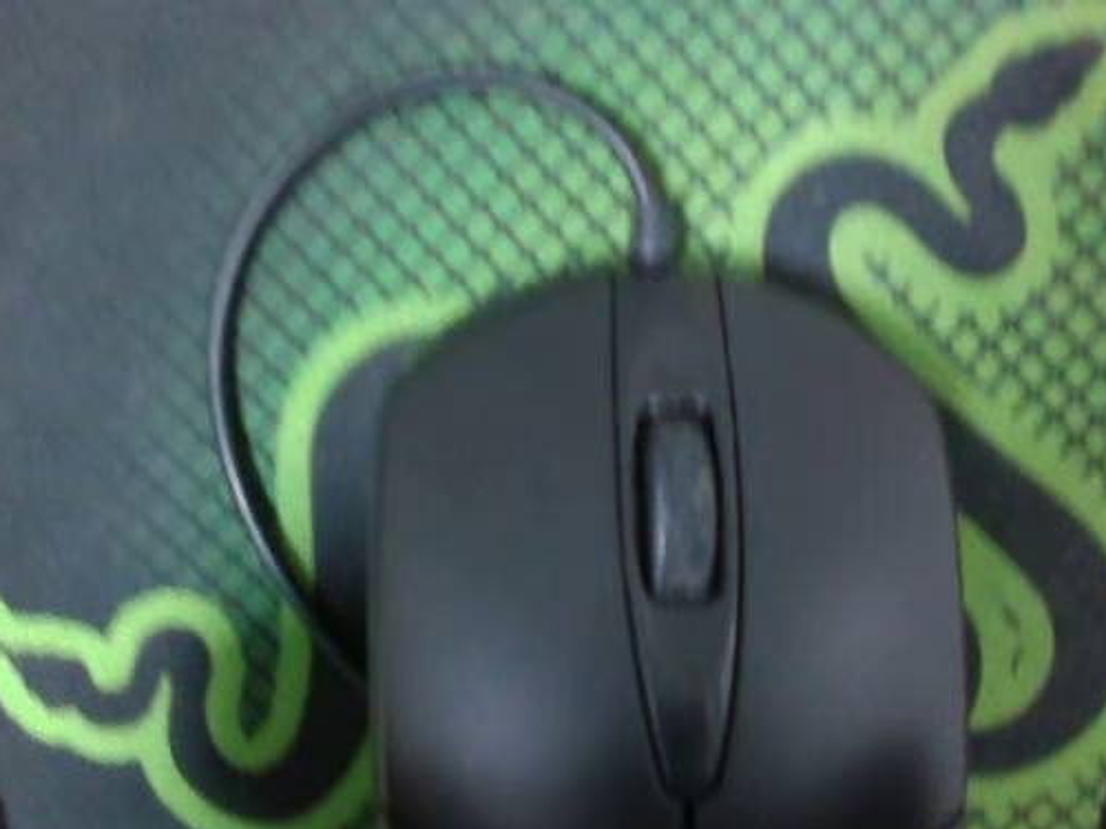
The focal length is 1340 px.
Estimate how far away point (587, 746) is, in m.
0.12
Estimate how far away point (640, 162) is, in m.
0.14
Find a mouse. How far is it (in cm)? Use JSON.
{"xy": [669, 646], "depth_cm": 12.2}
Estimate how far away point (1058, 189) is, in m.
0.15
